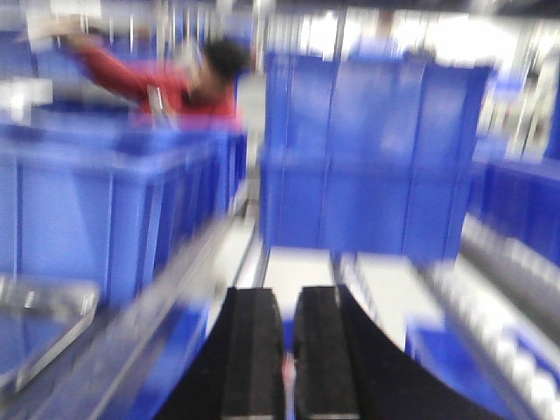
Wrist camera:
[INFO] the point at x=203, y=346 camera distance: 9 cm
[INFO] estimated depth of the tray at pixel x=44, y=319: 43 cm
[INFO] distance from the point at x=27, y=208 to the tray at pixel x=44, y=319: 13 cm
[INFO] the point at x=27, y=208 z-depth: 48 cm
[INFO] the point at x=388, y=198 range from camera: 70 cm
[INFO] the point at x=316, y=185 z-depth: 70 cm
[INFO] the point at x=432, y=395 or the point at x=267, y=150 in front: the point at x=432, y=395
